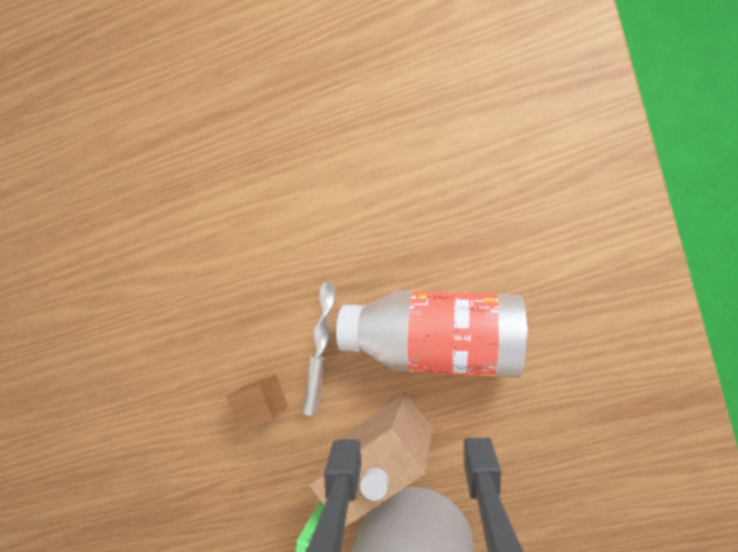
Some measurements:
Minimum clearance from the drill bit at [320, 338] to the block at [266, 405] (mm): 14 mm
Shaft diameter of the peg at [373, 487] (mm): 15 mm
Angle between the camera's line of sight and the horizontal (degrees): 77 deg
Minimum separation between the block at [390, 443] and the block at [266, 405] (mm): 46 mm
